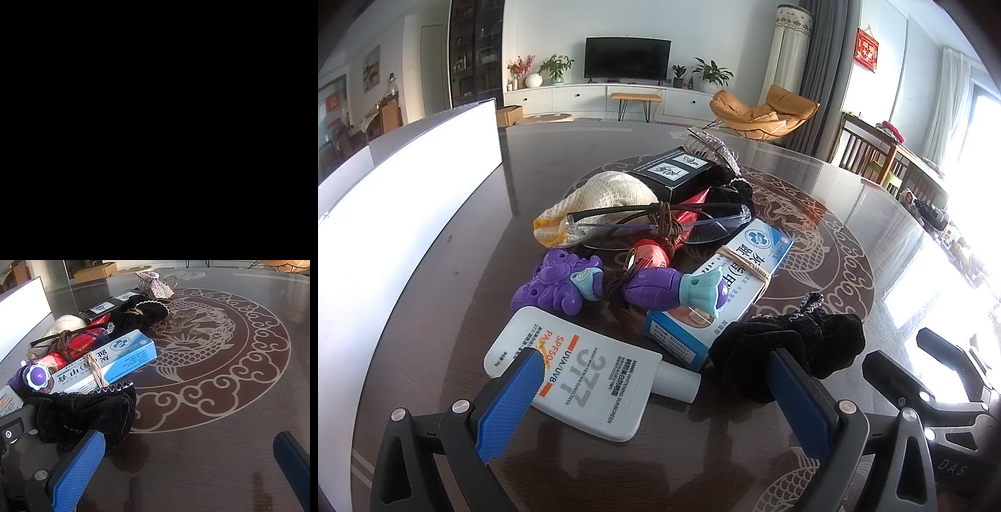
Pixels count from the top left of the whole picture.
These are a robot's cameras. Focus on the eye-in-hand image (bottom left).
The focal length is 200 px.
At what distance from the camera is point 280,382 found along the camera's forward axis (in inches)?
6.40

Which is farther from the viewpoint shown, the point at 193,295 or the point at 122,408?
the point at 193,295

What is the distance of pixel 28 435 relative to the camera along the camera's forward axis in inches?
7.20

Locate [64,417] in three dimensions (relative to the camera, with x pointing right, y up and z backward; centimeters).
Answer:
(-6.8, -2.4, -14.1)

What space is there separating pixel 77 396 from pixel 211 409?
4.18 inches

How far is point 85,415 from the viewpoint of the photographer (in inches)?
5.32

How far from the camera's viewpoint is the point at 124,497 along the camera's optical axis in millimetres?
125

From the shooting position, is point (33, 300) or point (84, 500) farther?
point (33, 300)

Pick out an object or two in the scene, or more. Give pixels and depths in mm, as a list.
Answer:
- sparkly hair clip (155, 284): 288 mm

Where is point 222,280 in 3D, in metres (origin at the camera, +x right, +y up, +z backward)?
(0.142, 0.235, -0.387)

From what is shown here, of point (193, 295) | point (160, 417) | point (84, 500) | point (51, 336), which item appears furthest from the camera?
point (193, 295)

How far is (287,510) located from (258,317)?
24.8cm

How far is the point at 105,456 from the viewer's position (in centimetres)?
15.2

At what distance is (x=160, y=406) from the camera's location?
175 millimetres

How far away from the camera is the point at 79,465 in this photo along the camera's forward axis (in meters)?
0.085

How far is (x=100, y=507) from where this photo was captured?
12.2 cm

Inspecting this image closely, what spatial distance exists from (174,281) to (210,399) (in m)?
0.362

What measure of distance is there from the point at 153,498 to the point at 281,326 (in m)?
0.254
